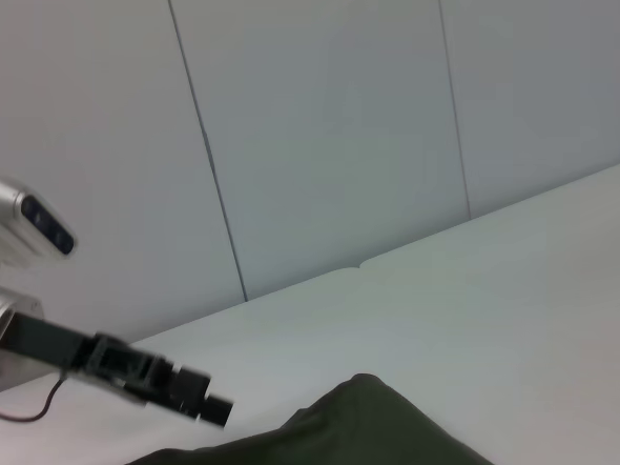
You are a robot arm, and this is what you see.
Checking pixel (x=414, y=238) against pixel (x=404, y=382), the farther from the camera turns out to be pixel (x=414, y=238).
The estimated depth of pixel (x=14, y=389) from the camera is 716mm.
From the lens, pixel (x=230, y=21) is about 754mm away.
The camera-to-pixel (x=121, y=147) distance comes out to 728mm.
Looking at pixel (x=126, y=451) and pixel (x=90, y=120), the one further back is pixel (x=90, y=120).
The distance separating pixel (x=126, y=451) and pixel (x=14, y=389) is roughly 250mm.
